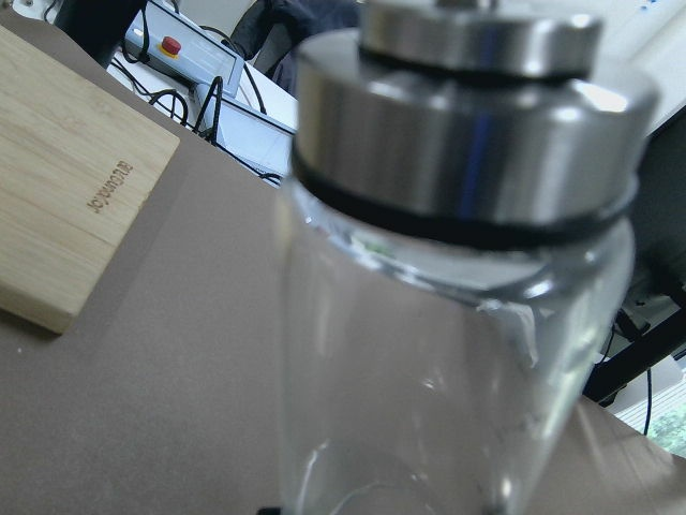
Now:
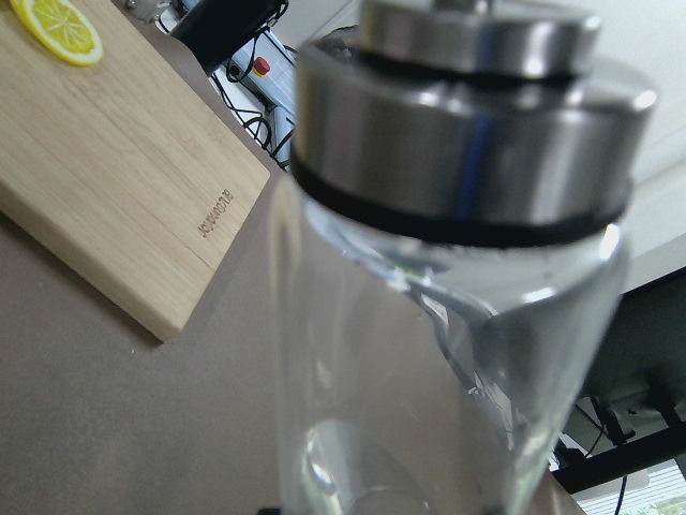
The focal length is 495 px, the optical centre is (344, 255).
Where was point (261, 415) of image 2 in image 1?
[206, 391]
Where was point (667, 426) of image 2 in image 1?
[679, 308]
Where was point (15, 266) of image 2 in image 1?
out of view
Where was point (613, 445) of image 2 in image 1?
[629, 342]
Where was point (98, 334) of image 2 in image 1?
out of view
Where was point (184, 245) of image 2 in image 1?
[70, 224]
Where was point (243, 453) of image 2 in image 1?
[188, 435]
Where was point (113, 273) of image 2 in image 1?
out of view
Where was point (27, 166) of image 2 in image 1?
out of view
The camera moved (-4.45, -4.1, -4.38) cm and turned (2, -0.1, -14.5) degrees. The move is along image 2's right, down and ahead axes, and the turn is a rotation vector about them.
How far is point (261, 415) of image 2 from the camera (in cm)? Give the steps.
Match in image 1: (206, 391)
Lens distortion: small
With the camera's turn undone = (206, 391) rotated by (-2, 0.1, 14.5) degrees = (174, 370)
Parallax in x = 174 - 261 = -87 px
Pixels from centre = 174 - 344 = -170 px
Depth = (focal length × move right - pixels from centre × move ahead) / parallax = (495 × (-4.45) - (-170) × (-4.38)) / (-87) = (-2202.75 - 744.6) / (-87) = -2947.35 / (-87) = 33.9 cm
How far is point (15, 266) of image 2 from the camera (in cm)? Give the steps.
Match in image 1: out of view, so can't triangulate
Depth by eye ≈ 25.3 cm
